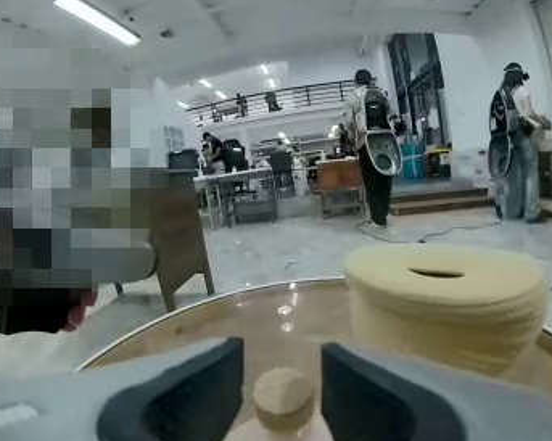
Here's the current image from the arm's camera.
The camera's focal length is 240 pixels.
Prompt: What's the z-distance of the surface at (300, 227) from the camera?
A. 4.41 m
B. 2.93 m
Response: B

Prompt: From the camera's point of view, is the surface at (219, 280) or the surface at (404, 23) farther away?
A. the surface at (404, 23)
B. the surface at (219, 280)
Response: A

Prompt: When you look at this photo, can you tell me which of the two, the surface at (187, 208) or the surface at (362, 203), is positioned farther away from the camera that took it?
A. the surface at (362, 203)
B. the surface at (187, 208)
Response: A

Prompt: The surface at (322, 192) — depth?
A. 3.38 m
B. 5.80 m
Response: A

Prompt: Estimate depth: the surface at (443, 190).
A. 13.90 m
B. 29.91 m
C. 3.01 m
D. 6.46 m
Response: C

